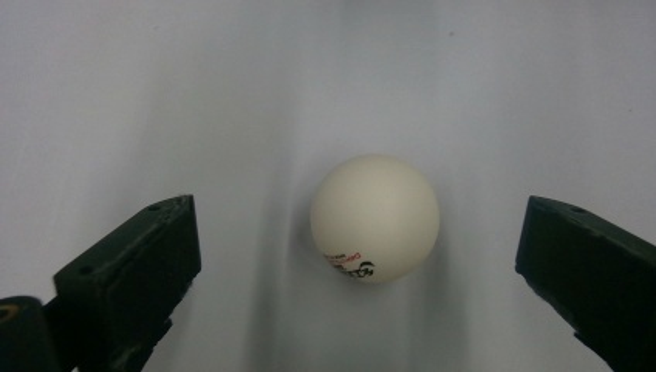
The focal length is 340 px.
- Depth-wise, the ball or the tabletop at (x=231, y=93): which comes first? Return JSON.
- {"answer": "ball"}
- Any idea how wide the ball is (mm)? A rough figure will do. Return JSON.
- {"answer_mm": 37}
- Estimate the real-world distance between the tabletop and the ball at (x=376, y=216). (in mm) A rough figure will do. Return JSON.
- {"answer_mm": 93}
